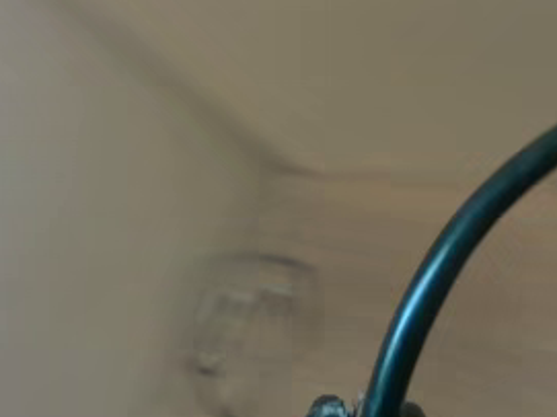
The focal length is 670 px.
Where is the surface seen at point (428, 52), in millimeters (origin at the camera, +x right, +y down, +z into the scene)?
(123, -128, 532)

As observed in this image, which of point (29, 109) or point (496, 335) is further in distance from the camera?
point (29, 109)

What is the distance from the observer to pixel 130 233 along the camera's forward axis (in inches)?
37.12

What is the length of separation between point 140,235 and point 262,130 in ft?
0.716

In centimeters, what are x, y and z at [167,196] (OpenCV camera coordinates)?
(-14.9, -1.8, 96.3)

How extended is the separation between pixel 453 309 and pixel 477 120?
185mm

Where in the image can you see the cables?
[428, 294]

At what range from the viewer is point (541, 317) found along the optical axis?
549 millimetres

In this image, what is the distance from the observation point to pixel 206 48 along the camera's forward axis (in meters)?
0.762

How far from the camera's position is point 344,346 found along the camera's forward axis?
730 millimetres

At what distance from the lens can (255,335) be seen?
873 millimetres

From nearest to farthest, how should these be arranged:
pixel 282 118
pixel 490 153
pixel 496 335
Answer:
pixel 496 335 < pixel 490 153 < pixel 282 118

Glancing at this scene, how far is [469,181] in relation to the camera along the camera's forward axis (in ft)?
2.323

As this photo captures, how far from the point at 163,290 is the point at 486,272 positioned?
501 millimetres

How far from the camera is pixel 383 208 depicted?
2.645ft

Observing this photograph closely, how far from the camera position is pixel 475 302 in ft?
2.015

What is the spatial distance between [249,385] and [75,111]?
408mm

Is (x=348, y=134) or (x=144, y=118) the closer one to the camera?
(x=348, y=134)
